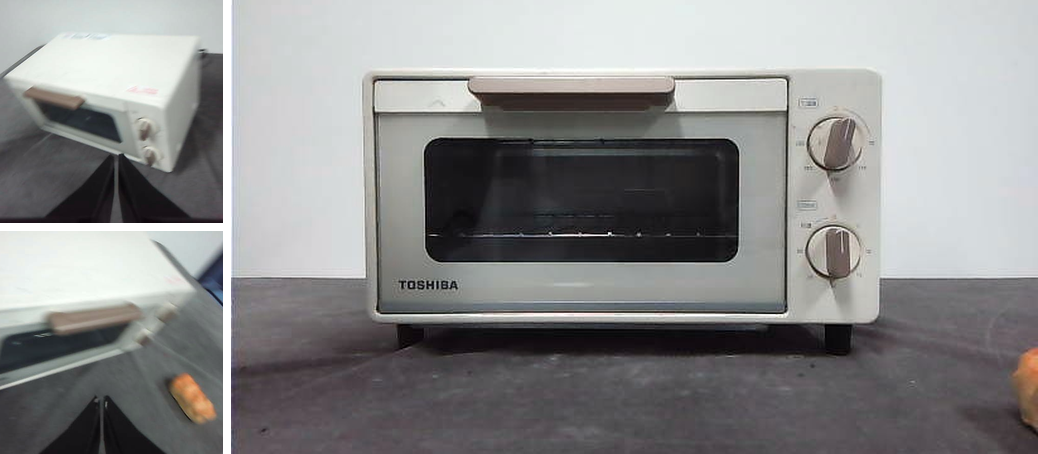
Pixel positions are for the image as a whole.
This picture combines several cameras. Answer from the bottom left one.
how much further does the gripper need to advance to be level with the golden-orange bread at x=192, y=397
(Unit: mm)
311 millimetres
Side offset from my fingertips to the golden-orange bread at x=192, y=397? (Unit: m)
right 0.186 metres
